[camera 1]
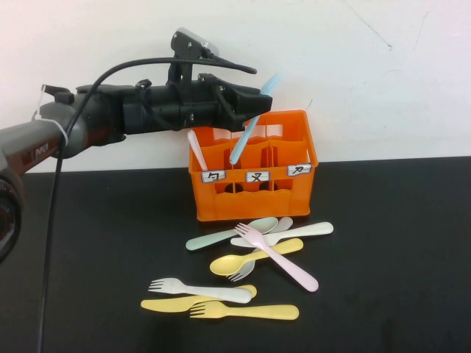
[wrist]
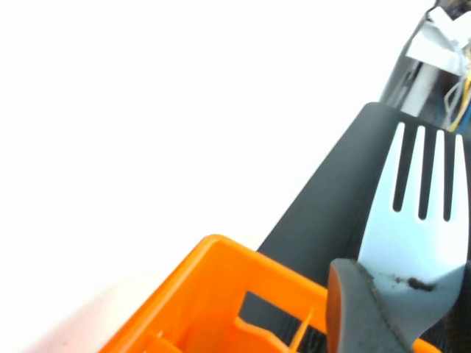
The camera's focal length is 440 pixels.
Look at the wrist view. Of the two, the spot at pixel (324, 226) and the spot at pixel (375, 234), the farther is the spot at pixel (324, 226).
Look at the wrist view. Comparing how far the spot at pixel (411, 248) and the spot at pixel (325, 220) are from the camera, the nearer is the spot at pixel (411, 248).
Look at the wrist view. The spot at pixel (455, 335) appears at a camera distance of 109 millimetres.
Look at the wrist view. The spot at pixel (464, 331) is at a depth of 106 millimetres.
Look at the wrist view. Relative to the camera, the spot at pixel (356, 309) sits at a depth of 85 millimetres.
